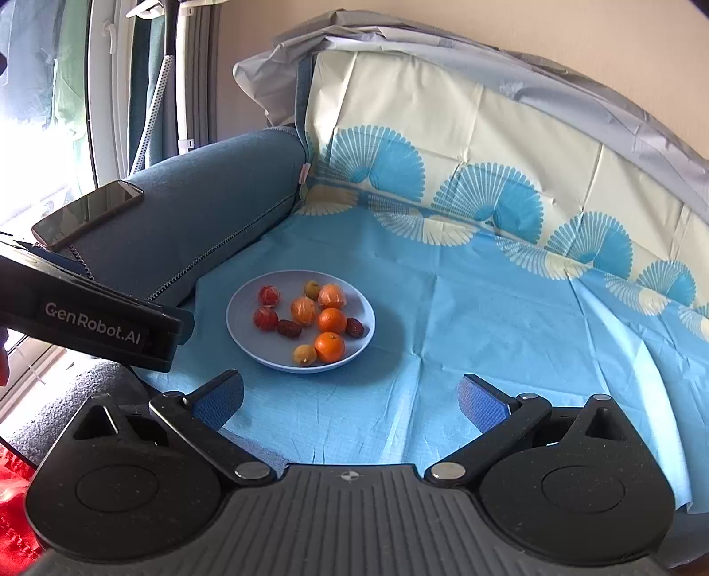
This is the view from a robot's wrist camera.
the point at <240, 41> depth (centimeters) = 80.3
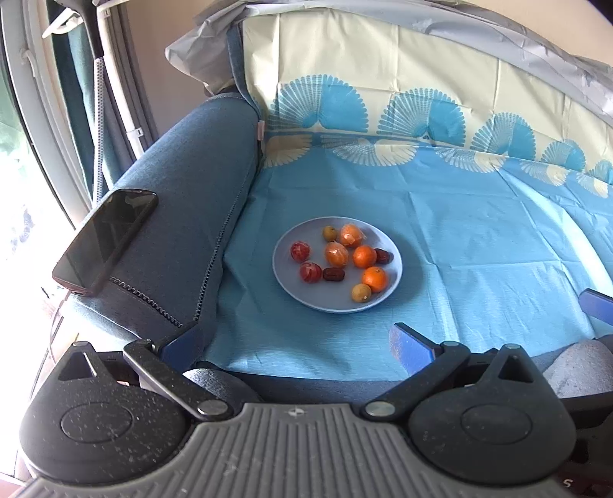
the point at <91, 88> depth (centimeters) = 53.0
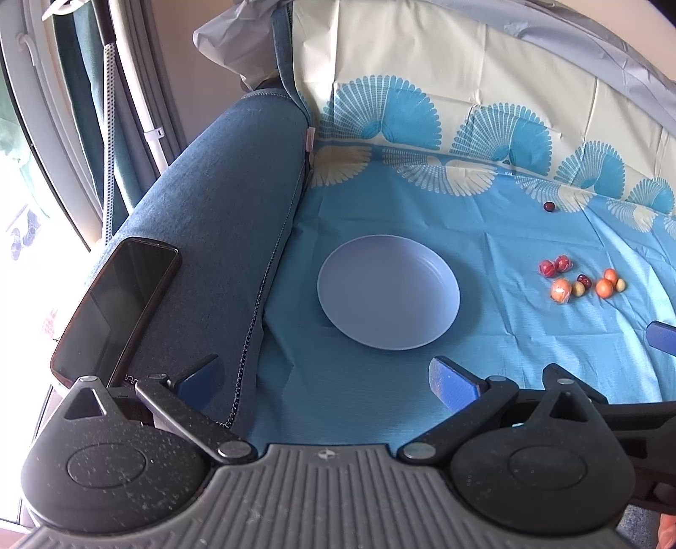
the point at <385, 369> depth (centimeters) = 36.2
